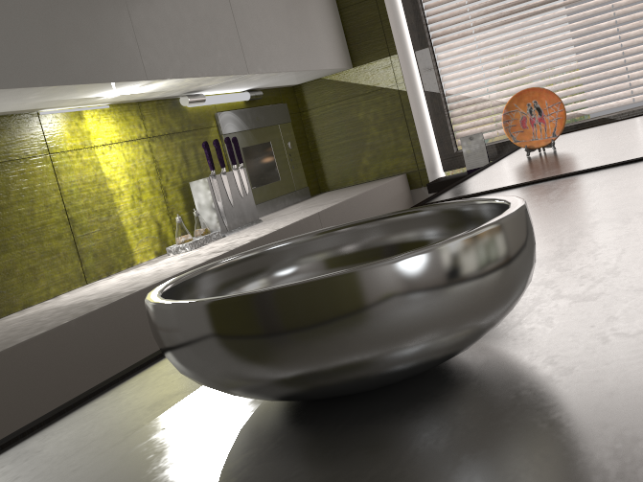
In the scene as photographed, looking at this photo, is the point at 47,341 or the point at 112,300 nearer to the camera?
the point at 47,341

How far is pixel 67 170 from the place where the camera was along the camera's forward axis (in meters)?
2.61

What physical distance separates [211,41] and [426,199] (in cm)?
126

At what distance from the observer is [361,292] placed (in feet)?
1.75

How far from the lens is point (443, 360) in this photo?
1.98 ft

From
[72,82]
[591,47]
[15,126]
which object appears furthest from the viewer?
[591,47]

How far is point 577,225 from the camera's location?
3.65ft

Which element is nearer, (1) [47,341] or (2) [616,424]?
(2) [616,424]

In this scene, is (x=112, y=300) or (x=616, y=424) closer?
(x=616, y=424)

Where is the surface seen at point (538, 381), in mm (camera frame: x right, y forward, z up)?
(141, 560, -92)

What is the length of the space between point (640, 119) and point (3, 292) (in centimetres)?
207

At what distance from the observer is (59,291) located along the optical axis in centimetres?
248

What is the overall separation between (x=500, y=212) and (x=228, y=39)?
243 cm

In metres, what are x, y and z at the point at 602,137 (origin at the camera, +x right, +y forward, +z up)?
(0.81, 2.48, 0.30)

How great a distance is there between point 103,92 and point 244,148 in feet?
3.78

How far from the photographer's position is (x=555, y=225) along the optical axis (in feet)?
3.79

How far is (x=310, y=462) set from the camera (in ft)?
1.71

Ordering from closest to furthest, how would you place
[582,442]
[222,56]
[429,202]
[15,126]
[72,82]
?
[582,442] < [429,202] < [72,82] < [15,126] < [222,56]

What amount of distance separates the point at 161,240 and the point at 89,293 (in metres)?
0.69

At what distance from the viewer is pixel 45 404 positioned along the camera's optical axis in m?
1.74

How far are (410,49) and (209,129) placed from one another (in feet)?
4.11

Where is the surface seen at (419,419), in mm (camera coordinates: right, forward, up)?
(62, 548, -114)

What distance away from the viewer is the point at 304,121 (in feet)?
13.8
